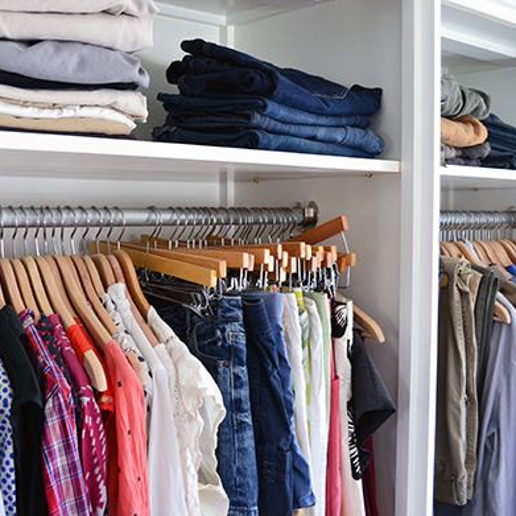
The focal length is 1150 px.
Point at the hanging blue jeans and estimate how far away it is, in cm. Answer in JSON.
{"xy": [275, 409], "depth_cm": 233.2}
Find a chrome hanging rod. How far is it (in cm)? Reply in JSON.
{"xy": [129, 215], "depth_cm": 250.8}
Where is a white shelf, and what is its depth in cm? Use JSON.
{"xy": [135, 160], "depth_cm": 221.3}
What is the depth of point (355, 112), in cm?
256.5
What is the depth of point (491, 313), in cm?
284.5
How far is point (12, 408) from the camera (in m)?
2.001
